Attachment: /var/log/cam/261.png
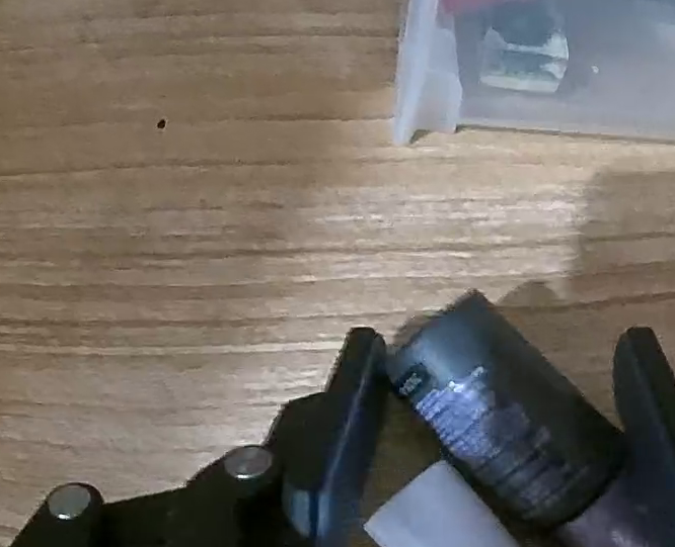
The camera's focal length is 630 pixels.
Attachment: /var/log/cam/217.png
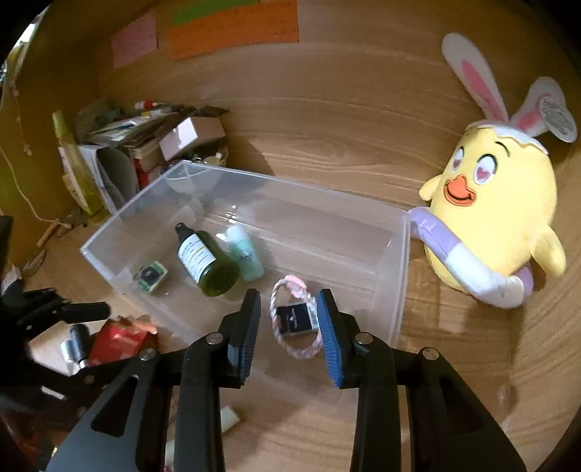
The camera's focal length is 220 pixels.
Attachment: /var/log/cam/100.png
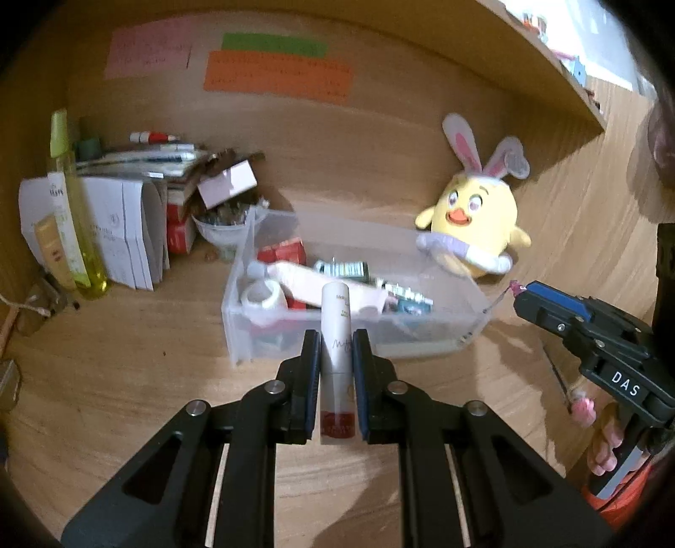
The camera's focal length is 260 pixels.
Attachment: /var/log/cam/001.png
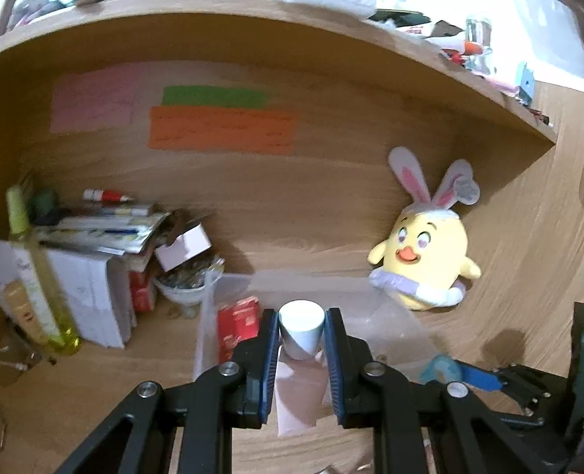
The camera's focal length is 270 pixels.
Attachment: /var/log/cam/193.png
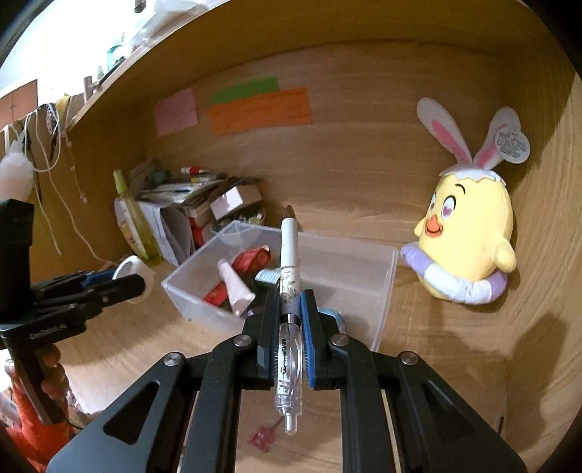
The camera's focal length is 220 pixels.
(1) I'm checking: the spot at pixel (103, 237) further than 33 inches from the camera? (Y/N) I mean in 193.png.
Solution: N.
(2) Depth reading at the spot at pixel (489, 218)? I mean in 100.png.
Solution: Roughly 13.2 inches.
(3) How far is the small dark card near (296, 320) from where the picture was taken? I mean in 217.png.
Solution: It's 6.9 inches away.
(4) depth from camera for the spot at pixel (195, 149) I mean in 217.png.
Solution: It's roughly 11.1 inches from the lens.
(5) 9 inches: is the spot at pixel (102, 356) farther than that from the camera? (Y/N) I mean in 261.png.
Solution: N.
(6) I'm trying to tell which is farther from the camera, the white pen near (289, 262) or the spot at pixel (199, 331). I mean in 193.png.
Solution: That would be the spot at pixel (199, 331).
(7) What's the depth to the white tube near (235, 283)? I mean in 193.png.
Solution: Roughly 10.3 inches from the viewpoint.
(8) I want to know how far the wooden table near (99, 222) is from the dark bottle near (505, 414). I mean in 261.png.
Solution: Estimated: 4.5 inches.
